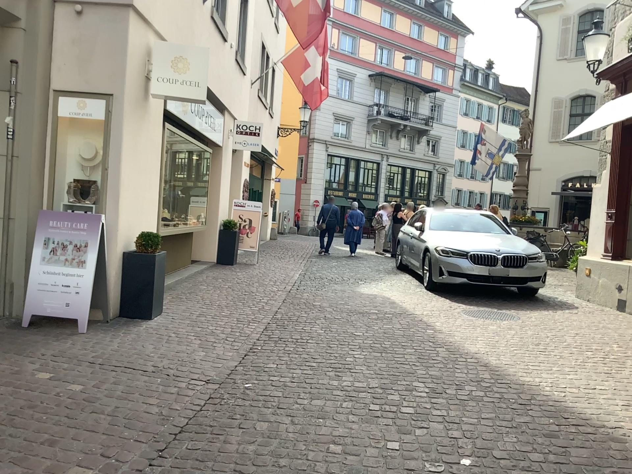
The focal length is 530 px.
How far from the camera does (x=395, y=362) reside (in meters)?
4.58

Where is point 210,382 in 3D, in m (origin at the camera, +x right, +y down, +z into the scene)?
(-0.76, 1.09, 3.93)

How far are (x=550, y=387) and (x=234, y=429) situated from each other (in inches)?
95.4

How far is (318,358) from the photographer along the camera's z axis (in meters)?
4.67

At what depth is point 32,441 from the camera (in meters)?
2.83

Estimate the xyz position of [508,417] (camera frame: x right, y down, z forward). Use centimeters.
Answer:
(128, 117, 341)

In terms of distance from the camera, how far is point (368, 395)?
3.79 m

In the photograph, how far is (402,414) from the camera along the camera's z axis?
344 cm

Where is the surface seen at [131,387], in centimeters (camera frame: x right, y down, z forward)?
(-127, 106, 370)

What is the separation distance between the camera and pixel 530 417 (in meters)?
3.41

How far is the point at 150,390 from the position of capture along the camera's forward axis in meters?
3.69

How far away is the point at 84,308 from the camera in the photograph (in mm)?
4883

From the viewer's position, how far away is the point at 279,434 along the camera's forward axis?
122 inches

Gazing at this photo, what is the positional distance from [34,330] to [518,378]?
4301mm
